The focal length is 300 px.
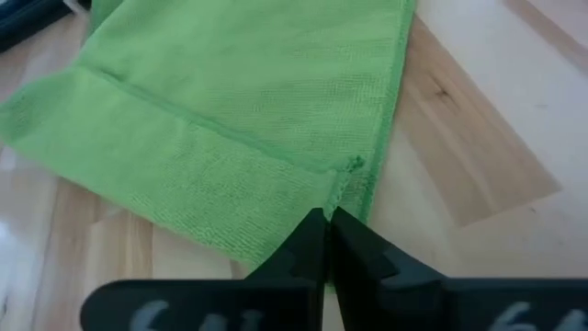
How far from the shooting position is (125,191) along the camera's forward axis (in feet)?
0.549

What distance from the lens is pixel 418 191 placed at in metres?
0.121

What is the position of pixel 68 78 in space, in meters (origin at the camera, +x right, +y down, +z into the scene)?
(-0.183, -0.072, 0.236)

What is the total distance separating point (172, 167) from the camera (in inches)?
6.51

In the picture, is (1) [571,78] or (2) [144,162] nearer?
(1) [571,78]

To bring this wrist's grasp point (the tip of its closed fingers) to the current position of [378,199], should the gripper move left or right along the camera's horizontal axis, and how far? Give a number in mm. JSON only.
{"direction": "right", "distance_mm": 25}

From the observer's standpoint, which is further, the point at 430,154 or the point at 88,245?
the point at 88,245

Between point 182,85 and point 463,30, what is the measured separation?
0.559 ft

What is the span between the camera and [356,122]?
144 millimetres

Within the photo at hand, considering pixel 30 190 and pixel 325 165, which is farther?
pixel 30 190

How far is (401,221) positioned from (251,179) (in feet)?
0.234

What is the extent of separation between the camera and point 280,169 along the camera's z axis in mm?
144

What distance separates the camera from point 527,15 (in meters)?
0.141

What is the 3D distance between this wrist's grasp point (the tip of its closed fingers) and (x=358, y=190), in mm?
26

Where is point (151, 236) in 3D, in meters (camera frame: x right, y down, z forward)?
(-0.077, 0.036, 0.158)

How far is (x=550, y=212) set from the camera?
0.336ft

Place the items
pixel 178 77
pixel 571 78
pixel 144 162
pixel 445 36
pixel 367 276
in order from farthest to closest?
pixel 178 77
pixel 144 162
pixel 445 36
pixel 571 78
pixel 367 276

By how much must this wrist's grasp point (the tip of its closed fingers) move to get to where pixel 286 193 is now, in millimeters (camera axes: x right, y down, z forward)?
(-15, -8, 27)

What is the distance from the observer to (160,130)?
0.183 meters

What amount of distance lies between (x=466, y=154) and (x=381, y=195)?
0.125ft

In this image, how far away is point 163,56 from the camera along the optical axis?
8.69 inches

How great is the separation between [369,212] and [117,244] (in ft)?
0.453

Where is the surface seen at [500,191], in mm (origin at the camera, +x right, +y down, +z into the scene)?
(77, 9, 111)

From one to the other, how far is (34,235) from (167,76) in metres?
0.135

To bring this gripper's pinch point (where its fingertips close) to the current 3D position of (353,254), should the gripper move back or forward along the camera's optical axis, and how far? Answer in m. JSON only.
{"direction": "back", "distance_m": 0.039}

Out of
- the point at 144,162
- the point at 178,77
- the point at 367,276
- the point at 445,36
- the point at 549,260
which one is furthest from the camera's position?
the point at 178,77

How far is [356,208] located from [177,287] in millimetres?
97
